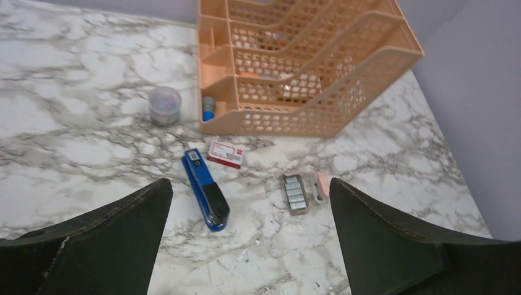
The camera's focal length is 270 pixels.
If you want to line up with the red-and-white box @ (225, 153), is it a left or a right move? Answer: left
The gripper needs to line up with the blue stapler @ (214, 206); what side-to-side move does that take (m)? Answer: left 0.069 meters
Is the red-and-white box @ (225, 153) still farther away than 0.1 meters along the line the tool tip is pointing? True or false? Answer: true
